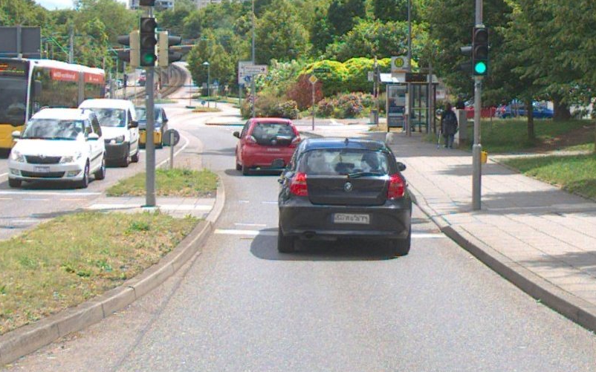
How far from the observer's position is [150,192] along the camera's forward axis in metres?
23.7

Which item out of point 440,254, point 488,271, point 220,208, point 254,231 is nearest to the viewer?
point 488,271

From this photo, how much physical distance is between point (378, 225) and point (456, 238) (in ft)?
11.9

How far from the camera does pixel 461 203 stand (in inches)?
887

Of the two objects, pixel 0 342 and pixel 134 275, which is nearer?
pixel 0 342

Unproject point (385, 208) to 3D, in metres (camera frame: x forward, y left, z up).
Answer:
(14.38, -1.05, -0.26)

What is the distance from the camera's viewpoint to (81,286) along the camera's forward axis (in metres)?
11.0

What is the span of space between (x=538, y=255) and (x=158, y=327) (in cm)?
577

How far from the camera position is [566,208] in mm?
20805

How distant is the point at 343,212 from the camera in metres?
14.3

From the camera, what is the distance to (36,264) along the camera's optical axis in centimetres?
1208

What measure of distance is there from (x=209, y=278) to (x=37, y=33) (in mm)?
46303

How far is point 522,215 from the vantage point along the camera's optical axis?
65.5 feet

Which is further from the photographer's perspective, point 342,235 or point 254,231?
point 254,231

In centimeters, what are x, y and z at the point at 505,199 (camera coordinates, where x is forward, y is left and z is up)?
(2272, -397, -25)

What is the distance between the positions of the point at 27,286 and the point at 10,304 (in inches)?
46.4

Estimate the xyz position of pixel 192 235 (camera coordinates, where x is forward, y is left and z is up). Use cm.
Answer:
(1586, 137, -62)

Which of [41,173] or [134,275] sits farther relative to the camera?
[41,173]

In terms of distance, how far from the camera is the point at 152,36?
67.8 ft

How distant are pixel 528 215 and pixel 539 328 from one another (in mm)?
10034

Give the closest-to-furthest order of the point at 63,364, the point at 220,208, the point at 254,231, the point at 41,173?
the point at 63,364 < the point at 254,231 < the point at 220,208 < the point at 41,173

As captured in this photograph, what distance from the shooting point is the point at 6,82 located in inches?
1457

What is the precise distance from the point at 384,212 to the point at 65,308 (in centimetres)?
552
